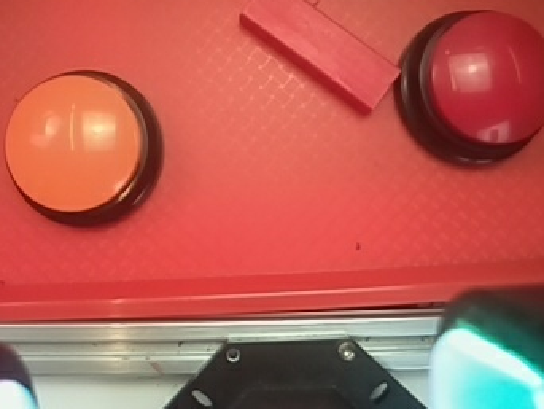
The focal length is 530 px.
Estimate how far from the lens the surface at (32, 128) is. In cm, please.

approx. 26.2 cm

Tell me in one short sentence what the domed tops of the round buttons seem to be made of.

The domed tops seem to be made of shiny plastic.

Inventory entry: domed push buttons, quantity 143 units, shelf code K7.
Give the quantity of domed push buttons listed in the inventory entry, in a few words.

143 units

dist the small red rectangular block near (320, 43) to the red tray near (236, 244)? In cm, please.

approx. 12.1 cm

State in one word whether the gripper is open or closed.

Open

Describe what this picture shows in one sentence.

Seen from above, a red textured surface with a raised edge holds an orange domed button, a red domed button and a red rectangular block, with parts of a gripper visible along the bottom.

